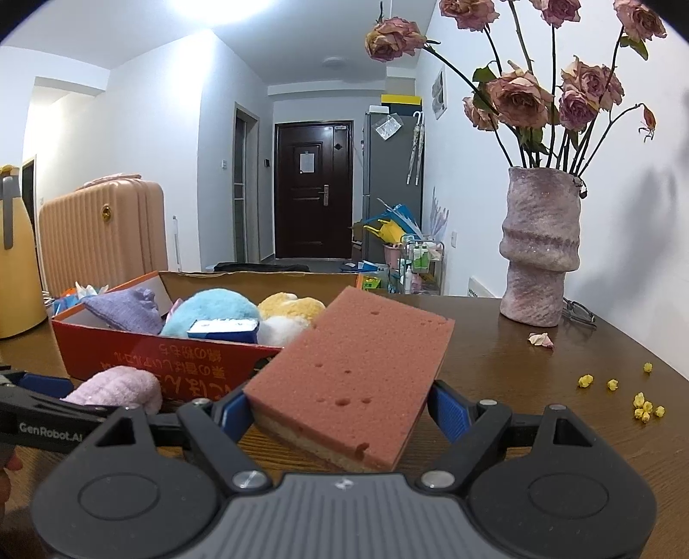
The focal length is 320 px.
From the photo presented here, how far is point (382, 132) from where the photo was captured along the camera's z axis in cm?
256.3

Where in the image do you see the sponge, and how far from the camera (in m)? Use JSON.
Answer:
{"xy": [356, 374], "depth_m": 0.124}

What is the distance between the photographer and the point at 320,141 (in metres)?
4.114

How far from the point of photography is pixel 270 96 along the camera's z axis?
375.8 centimetres

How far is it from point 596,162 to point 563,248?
0.301m

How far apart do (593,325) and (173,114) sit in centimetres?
315.2

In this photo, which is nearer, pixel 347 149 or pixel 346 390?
pixel 346 390

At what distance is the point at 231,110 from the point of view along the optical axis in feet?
9.067

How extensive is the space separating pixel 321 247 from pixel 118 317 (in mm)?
4495

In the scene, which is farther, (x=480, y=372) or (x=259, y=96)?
(x=259, y=96)

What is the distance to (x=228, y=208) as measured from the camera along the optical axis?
3.096 m

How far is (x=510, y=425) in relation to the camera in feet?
0.263

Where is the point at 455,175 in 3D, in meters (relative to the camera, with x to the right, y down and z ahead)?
(0.616, -0.753, 1.605)

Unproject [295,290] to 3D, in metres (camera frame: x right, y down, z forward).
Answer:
(-0.067, -0.026, 0.425)

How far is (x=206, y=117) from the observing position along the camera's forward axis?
2.300 metres

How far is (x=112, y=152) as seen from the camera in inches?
89.21

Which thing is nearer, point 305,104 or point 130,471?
point 130,471

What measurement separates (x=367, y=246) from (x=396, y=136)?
3.530 ft
